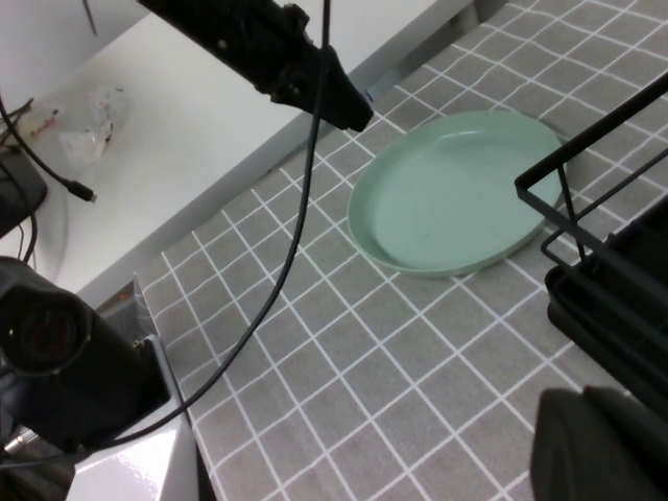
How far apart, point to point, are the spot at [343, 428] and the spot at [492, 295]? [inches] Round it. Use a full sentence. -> A straight line from the spot at [343, 428] to the spot at [492, 295] would be 6 inches long.
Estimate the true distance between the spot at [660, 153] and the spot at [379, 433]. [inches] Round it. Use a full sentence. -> The segment joining the spot at [660, 153] and the spot at [379, 433] has a length of 12 inches.
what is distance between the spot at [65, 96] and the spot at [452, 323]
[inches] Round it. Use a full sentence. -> Going straight from the spot at [65, 96] to the spot at [452, 323] covers 35 inches.
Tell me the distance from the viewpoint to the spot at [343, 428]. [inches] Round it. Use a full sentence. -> From where the picture was taken, the spot at [343, 428] is about 18 inches away.
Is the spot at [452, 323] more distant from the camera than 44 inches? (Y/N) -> N
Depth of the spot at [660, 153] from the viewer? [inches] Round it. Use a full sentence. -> The camera sees the spot at [660, 153] at a depth of 19 inches.
